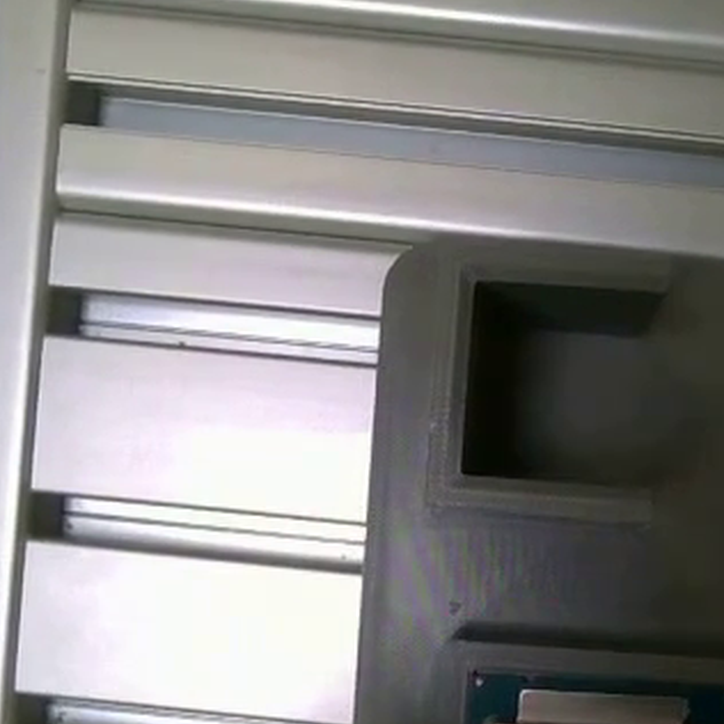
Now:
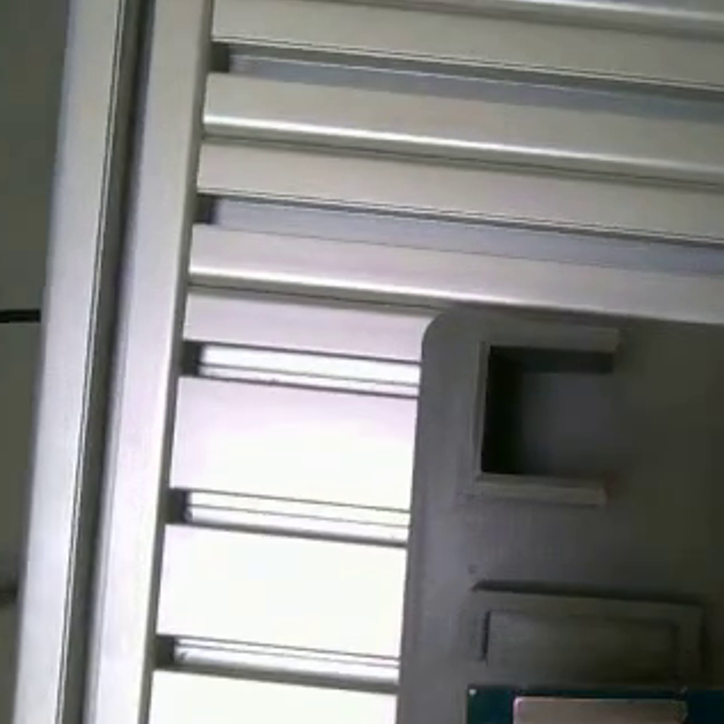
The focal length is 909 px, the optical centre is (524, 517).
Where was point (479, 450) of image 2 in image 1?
[461, 442]
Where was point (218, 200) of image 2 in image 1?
[99, 91]
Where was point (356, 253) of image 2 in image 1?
[292, 165]
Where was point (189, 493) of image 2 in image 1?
[65, 499]
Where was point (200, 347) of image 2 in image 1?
[78, 297]
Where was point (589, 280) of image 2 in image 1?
[618, 205]
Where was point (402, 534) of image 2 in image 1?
[356, 555]
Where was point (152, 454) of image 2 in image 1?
[9, 445]
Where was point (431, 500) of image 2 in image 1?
[395, 512]
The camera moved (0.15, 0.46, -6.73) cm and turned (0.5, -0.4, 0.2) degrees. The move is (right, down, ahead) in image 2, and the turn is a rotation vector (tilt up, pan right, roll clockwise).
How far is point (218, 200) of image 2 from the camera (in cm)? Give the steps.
In image 1: (99, 91)
Lens distortion: small
With the camera's turn undone = (99, 91) rotated by (-0.5, 0.4, -0.2) degrees = (107, 103)
Disparity in x = 107 - 218 = -111 px
Pixels from centre = 107 - 524 = -417 px
Depth = (focal length * move right - pixels from centre * move ahead) / disparity = (909 * 0.15 - (-417) * (-6.73)) / (-111) = (136.35 - 2806.41) / (-111) = -2670.06 / (-111) = 24.1 cm
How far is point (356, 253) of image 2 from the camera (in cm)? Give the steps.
In image 1: (292, 165)
Lens distortion: small
With the camera's turn undone = (292, 165) rotated by (-0.5, 0.4, -0.2) degrees = (298, 175)
Disparity in y = 175 - 253 = -78 px
Pixels from centre = 175 - 517 = -342 px
Depth = (focal length * move down - pixels from centre * move ahead) / disparity = (909 * 0.46 - (-342) * (-6.73)) / (-78) = (418.14 - 2301.66) / (-78) = -1883.52 / (-78) = 24.1 cm
